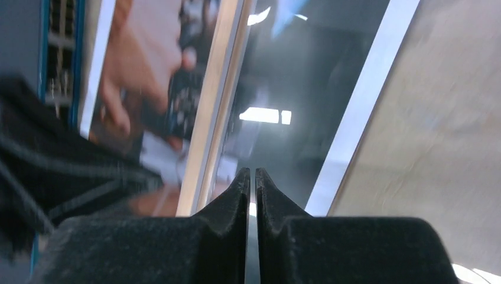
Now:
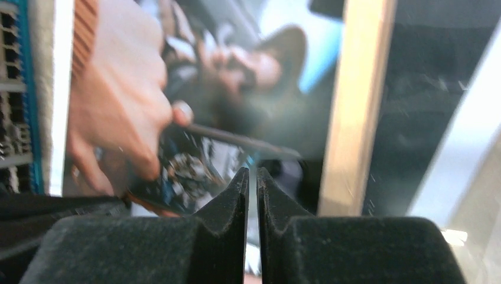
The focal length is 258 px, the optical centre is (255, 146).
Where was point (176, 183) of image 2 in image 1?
[180, 112]
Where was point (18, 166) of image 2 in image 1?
[61, 104]
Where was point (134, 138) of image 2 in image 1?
[151, 80]
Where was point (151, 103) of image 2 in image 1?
[167, 53]
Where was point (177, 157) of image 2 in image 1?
[183, 90]
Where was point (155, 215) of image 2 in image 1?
[161, 141]
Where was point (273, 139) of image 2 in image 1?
[251, 74]
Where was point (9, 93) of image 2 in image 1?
[63, 46]
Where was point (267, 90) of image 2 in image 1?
[249, 39]
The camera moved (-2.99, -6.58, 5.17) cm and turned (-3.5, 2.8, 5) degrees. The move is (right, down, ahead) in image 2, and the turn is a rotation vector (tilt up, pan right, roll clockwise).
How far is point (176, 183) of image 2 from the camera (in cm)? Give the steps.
Same point in image 1: (180, 112)
Lens distortion: small
Without the rotation = (180, 112) rotated by (3.5, -2.8, -5) degrees = (162, 103)
Disparity in y = 103 - 183 = -80 px
Pixels from centre = 103 - 146 = -43 px
Depth = (focal length * move down - pixels from centre * move ahead) / disparity = (258 * (-6.58) - (-43) * 5.17) / (-80) = (-1697.64 - (-222.31)) / (-80) = -1475.33 / (-80) = 18.4 cm
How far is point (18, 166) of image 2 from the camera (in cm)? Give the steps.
Same point in image 1: (61, 104)
Lens distortion: small
Without the rotation = (61, 104) rotated by (3.5, -2.8, -5) degrees = (35, 104)
Disparity in y = 104 - 166 = -62 px
Pixels from centre = 104 - 146 = -42 px
Depth = (focal length * move down - pixels from centre * move ahead) / disparity = (258 * (-6.58) - (-42) * 5.17) / (-62) = (-1697.64 - (-217.14)) / (-62) = -1480.5 / (-62) = 23.9 cm
